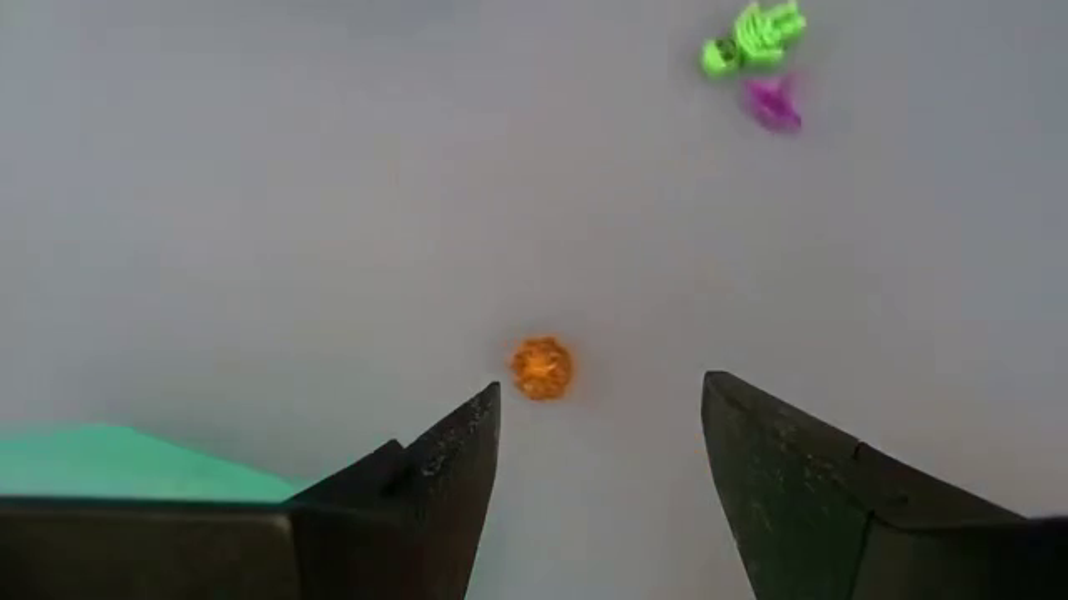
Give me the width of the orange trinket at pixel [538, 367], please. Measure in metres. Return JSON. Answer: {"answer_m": 0.022}
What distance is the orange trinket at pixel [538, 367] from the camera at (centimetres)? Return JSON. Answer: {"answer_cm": 19.3}
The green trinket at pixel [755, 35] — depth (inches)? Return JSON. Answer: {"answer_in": 7.2}
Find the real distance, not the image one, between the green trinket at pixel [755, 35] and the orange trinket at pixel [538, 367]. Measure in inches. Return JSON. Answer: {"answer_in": 5.4}
